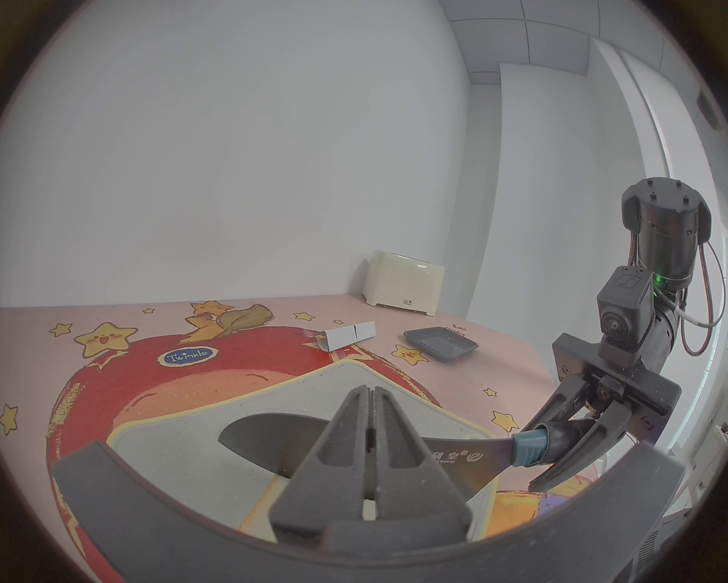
- So how far away from us is the point at (187, 293) in this picture?
A. 33in
B. 18in
C. 10in
D. 62in
- C
- Depth of the point at (252, 300) from the viewer?
A. 14in
B. 27in
- A
- Where along the depth axis is the point at (335, 233), counting from the camera?
A. 20in
B. 113in
C. 35in
D. 63in
- A
- How far does the camera sit from the point at (285, 169)?
A. 14in
B. 7in
C. 27in
- A
- Which one's further back, the point at (226, 286) or the point at (291, 243)?
A. the point at (226, 286)
B. the point at (291, 243)
- B
- Along the viewing direction, how far away is the point at (212, 200)?
A. 10in
B. 2in
C. 1in
D. 5in
- A
- Calculate the distance from the point at (335, 233) to the point at (187, 293).
A. 14in
B. 24in
- A
